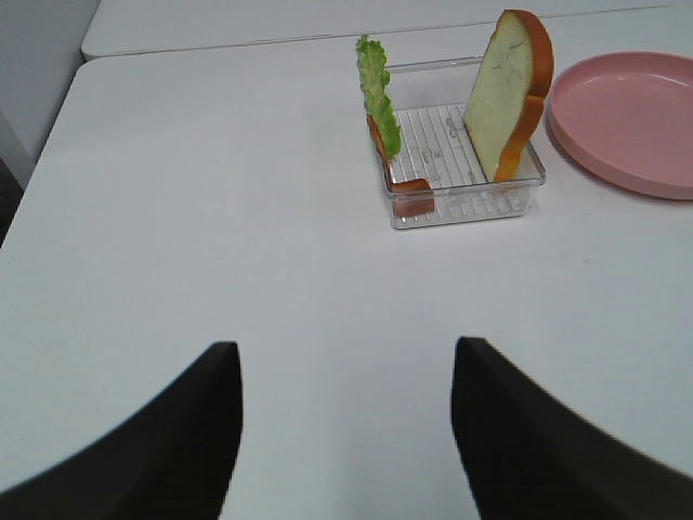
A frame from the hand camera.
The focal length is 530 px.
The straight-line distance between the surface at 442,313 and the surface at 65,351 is 0.289 m.
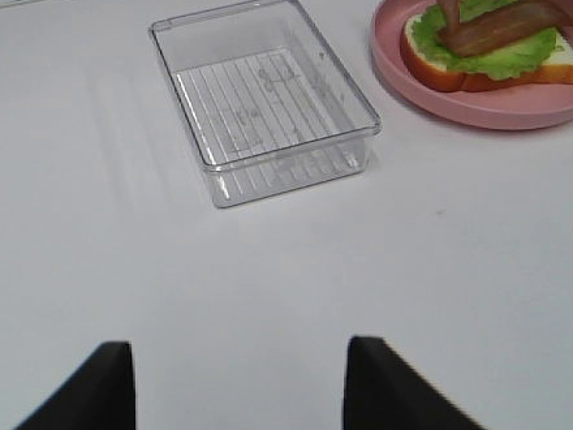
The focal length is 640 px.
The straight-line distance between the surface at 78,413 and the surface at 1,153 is 0.475 m.
